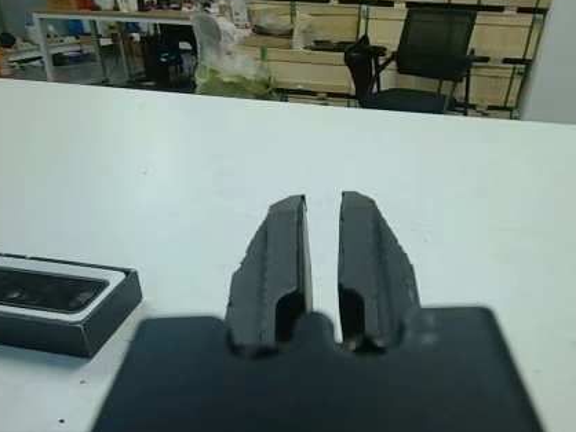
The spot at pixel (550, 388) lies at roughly 7.4 inches from the camera.
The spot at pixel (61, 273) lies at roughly 9.5 inches from the camera.
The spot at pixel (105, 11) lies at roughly 127.0 inches from the camera.
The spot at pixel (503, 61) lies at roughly 98.4 inches from the camera.
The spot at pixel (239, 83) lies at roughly 102.0 inches from the camera.
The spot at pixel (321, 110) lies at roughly 25.9 inches from the camera.
